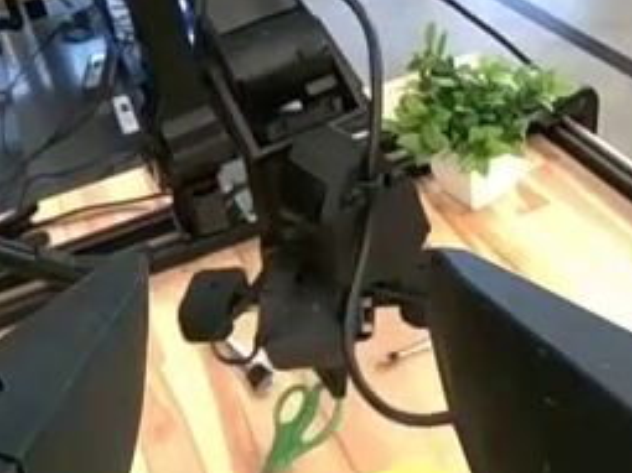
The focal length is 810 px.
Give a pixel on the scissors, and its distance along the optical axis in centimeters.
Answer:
[298,424], 63.5 centimeters

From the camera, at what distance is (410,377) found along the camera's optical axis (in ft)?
2.16

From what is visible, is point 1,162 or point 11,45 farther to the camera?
point 11,45

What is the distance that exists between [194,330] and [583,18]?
2.64m

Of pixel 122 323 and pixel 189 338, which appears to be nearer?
pixel 122 323

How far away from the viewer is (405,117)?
0.73m

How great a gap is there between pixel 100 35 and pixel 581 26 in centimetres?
174.7

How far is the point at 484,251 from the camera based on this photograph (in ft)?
2.48

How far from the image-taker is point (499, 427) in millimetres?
96

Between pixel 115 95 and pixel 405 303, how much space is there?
92.14 inches

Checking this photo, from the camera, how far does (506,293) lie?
97mm

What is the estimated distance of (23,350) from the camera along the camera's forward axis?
0.246 ft

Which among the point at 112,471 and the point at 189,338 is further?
the point at 189,338

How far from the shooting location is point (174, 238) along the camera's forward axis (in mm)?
798

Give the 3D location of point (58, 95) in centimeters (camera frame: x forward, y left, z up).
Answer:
(275.5, 91.8, 50.0)

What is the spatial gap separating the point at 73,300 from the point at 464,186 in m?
0.72

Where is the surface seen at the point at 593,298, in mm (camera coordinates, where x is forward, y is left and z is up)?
(701, -226, -49)

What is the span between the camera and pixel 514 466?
3.66 inches
